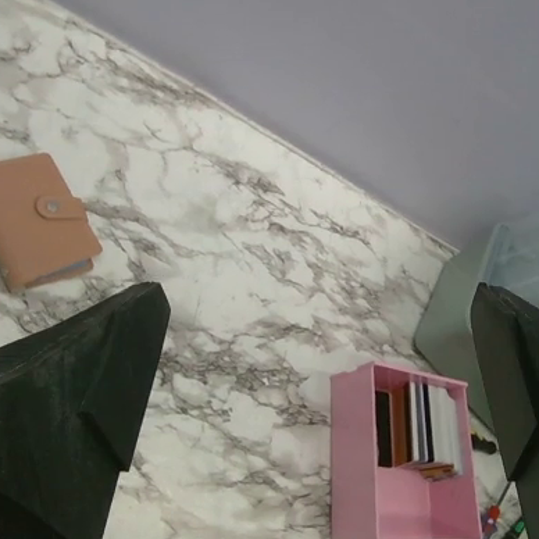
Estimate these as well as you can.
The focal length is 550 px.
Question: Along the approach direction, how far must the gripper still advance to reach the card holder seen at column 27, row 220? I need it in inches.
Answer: 8.5in

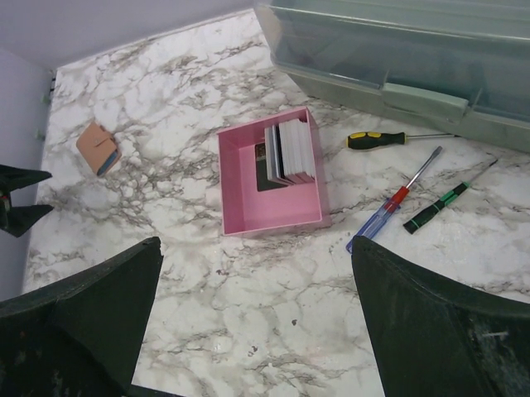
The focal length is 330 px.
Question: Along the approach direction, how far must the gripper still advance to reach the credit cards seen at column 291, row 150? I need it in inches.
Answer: 11.2in

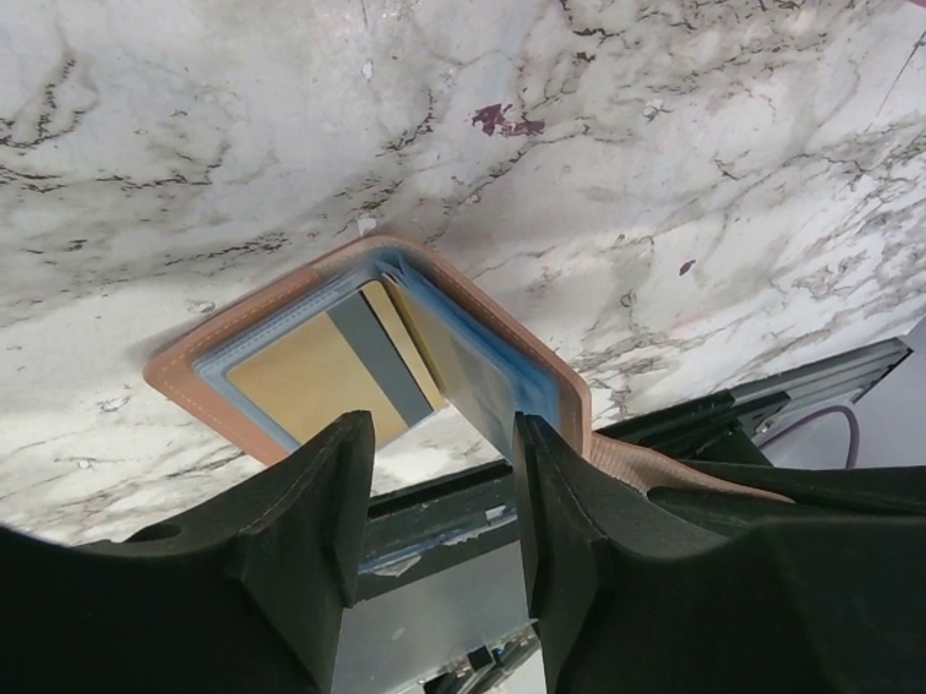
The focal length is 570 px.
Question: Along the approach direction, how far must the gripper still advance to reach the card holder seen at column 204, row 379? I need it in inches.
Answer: 0.9in

